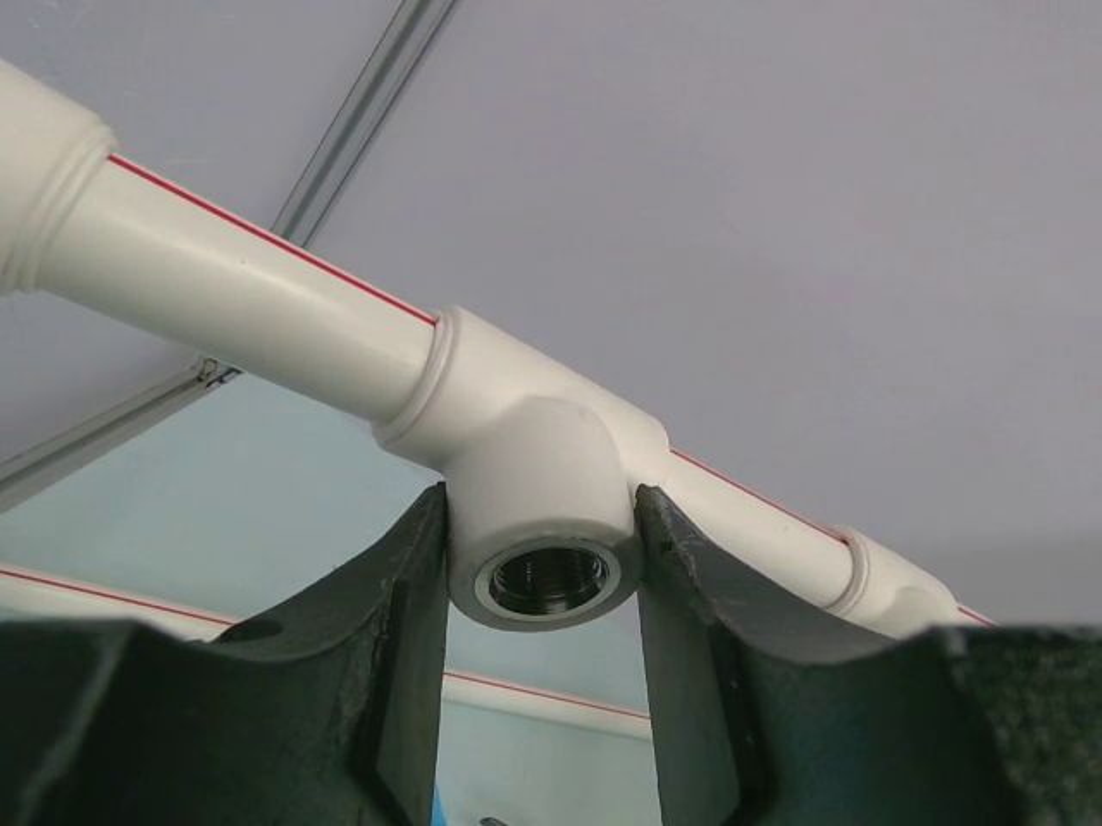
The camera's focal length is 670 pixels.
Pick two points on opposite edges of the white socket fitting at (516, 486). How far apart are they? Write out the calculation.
True size ≈ 6.0 cm
Edge pixels: (452, 599), (579, 378)
Size in the image = sqrt((579 - 452)^2 + (599 - 378)^2) = 255 px
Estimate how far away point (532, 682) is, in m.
0.63
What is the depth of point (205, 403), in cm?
60.6
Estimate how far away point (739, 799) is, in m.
0.07
